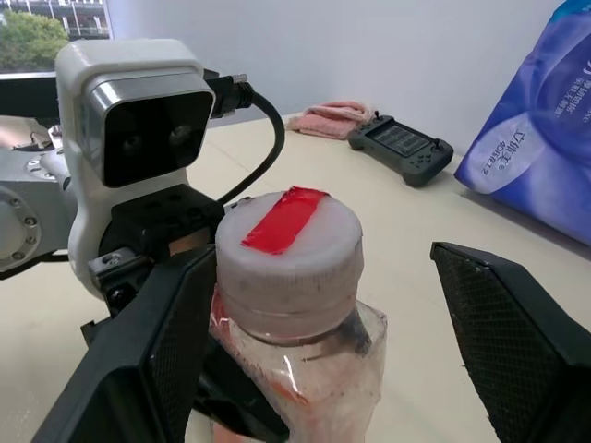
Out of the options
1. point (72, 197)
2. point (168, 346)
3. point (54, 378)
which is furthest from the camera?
point (54, 378)

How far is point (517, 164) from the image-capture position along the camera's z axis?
0.472 metres

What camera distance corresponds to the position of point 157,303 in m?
0.068

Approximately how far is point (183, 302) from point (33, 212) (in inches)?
6.35

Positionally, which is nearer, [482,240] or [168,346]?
[168,346]

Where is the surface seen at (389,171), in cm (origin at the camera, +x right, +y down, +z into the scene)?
(16.7, -8.6, 61.9)

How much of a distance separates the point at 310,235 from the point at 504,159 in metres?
0.489

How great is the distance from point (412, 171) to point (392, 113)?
24.9 centimetres

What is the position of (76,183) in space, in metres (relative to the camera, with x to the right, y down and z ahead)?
(-0.087, -0.016, 0.146)

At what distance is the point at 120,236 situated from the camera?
14.6cm

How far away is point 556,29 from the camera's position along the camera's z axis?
0.452 m

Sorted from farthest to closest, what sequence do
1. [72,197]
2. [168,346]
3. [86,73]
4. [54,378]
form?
[54,378]
[72,197]
[86,73]
[168,346]

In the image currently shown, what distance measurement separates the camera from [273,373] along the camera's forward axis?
0.100m

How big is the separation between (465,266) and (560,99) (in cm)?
48.8

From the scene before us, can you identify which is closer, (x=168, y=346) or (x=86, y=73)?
(x=168, y=346)

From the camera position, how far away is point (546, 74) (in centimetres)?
45.6

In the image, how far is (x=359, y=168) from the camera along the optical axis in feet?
2.055

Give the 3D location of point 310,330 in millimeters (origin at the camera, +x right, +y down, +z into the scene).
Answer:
(5, 28, 95)

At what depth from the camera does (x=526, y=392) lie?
0.064 m

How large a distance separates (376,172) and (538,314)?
0.567m

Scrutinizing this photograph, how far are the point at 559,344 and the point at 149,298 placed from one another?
0.237 ft

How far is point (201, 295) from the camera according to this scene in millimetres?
82
